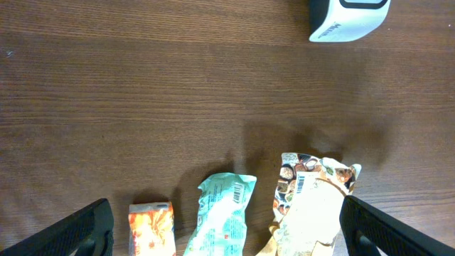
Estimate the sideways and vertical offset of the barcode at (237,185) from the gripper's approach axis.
0.012 m right, then 0.118 m down

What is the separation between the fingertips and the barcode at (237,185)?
0.196 m

